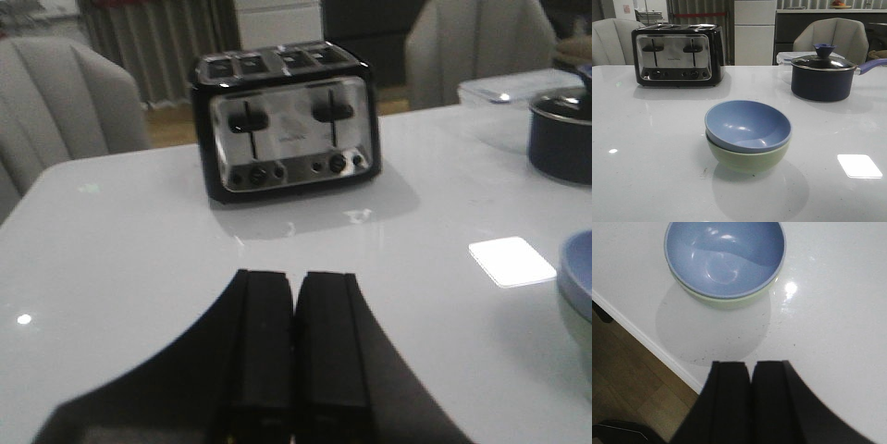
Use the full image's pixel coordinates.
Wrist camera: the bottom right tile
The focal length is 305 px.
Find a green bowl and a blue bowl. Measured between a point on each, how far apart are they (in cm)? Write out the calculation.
Green bowl: at (719, 302), depth ~ 32.6 cm
Blue bowl: at (724, 242), depth ~ 40.1 cm
Gap across the image ~ 7.8 cm
Depth gap = 40.1 - 32.6 = 7.5 cm
Distance = sqrt(gap across the image**2 + depth gap**2) = sqrt(7.8**2 + 7.5**2) = 10.8 cm
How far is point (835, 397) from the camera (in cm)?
33.3
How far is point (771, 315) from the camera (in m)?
0.379
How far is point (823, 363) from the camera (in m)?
0.350
